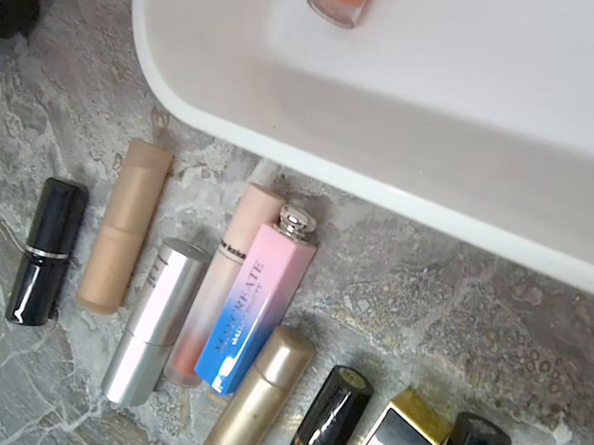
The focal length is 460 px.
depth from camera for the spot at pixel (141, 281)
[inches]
about 10.2 in
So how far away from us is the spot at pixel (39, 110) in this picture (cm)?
about 31.8 cm
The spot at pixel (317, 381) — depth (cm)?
about 20.0 cm
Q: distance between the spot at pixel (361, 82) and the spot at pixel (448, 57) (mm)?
about 39 mm
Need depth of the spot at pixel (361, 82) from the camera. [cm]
about 20.4 cm
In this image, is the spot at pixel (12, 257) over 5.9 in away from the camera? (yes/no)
yes
